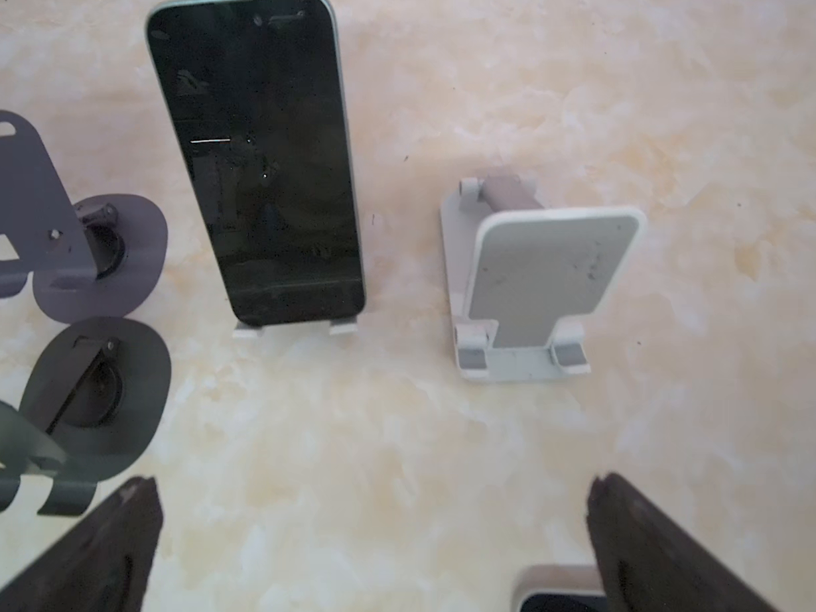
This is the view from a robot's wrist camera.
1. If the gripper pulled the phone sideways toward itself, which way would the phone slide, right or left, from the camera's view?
right
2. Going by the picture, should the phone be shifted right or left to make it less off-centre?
right
